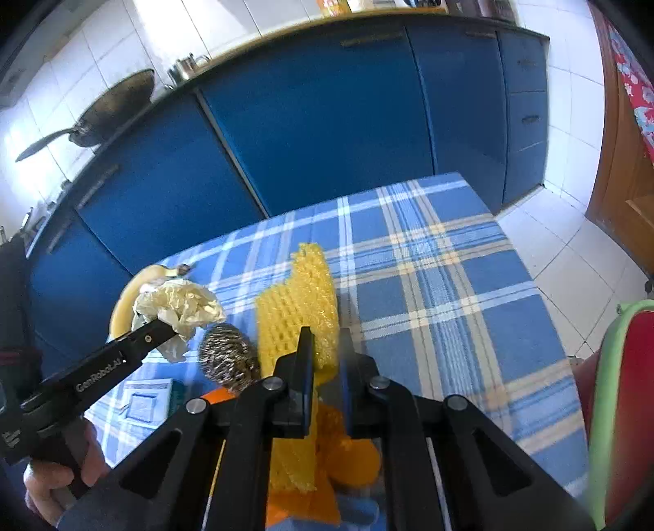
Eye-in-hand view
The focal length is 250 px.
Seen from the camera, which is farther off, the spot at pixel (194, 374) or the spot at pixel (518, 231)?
The spot at pixel (518, 231) is the farther one.
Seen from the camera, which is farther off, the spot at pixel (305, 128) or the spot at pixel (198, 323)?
The spot at pixel (305, 128) is the farther one.
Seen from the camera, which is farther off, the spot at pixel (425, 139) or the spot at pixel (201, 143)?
The spot at pixel (425, 139) is the farther one.
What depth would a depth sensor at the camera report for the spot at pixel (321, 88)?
Depth: 40 centimetres.
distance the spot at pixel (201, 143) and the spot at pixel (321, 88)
That's roughly 26 centimetres.
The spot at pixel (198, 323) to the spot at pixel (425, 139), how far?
About 64 centimetres apart.
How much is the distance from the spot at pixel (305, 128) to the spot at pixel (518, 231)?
Estimated: 90 centimetres.
